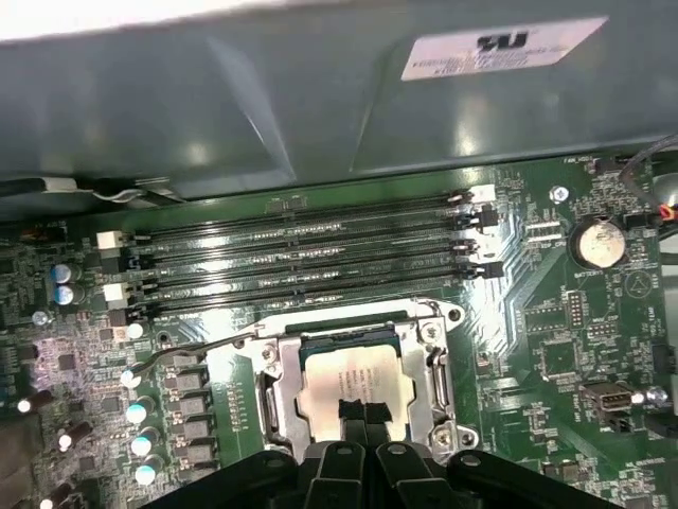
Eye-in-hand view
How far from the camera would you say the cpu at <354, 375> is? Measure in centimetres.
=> Around 17.7 cm
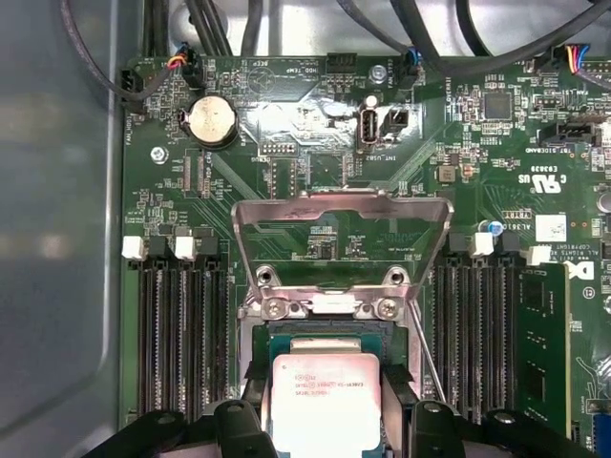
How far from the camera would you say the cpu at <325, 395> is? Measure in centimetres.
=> Around 13.9 cm
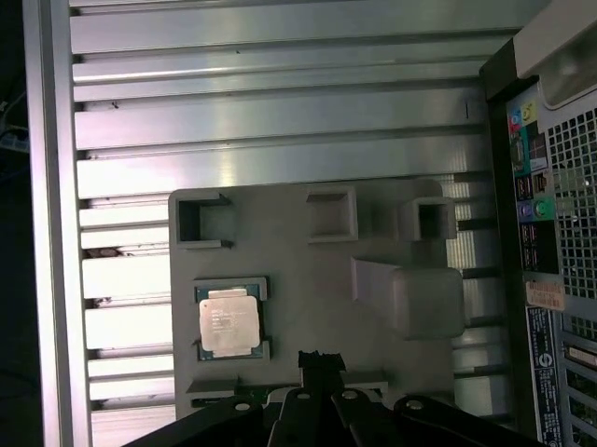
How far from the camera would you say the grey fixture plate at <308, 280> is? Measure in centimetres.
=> Around 28.8 cm
